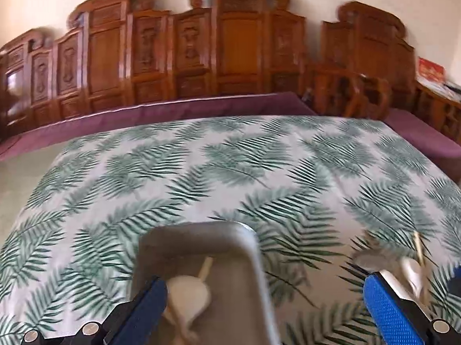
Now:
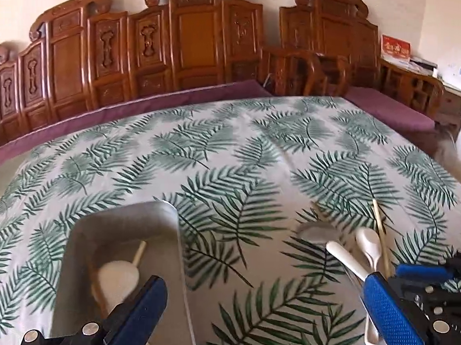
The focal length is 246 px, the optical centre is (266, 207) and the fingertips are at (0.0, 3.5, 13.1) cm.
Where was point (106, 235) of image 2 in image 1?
[172, 249]
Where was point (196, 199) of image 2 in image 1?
[258, 218]
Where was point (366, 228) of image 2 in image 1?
[410, 258]
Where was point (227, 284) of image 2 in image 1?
[292, 304]
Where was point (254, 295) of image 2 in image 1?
[317, 315]
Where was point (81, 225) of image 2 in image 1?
[148, 238]
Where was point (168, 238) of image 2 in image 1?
[236, 257]
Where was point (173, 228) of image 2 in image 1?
[246, 249]
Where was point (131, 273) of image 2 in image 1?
[200, 289]
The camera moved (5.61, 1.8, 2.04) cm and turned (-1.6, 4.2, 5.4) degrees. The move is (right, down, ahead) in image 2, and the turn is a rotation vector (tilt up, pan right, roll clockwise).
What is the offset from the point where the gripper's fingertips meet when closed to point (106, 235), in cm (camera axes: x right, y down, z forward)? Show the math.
In image 1: (172, 249)
Lens distortion: too large to triangulate
Estimated depth ≈ 22.5 cm
Right of the camera ≈ -17.4 cm
Down from the camera ≈ 3.1 cm
From the fingertips = (right, down, depth) - fingertips = (-17.4, 3.1, 22.5) - (0.0, 3.5, 13.1) = (-17.4, -0.4, 9.4) cm
Is that point where the fingertips would close? no
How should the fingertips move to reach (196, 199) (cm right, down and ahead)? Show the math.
In image 1: (258, 218)
Lens distortion: small
Without the rotation = (258, 218) rotated by (1.6, -4.2, -5.4) degrees = (241, 213)
Shift in x = 241 - 196 = 45 px
Pixels from centre = 241 - 266 = -25 px
Depth = (focal length × move right - pixels from centre × move ahead) / shift = (246 × 5.61 - (-25) × 2.04) / 45 = (1380.06 - (-51)) / 45 = 1431.06 / 45 = 31.8 cm
Right of the camera ≈ -9.2 cm
Down from the camera ≈ -1.1 cm
From the fingertips = (right, down, depth) - fingertips = (-9.2, -1.1, 31.8) - (0.0, 3.5, 13.1) = (-9.2, -4.6, 18.7) cm
Is that point where the fingertips would close? no
